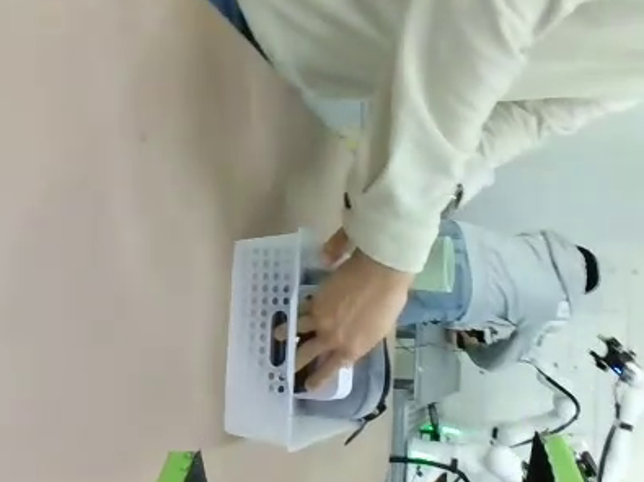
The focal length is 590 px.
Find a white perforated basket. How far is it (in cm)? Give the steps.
Location: (263, 414)
Edges: (249, 240), (296, 450)
Apparent size = sqrt((296 - 249)^2 + (450 - 240)^2) = 215 px
Actual size: about 21.6 cm
Distance from the camera = focal length * actual size / apparent size = 590 * 21.6 / 215 = 59.3 cm
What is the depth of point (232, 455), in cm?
58.5
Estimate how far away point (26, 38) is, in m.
0.314
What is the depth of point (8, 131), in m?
0.311
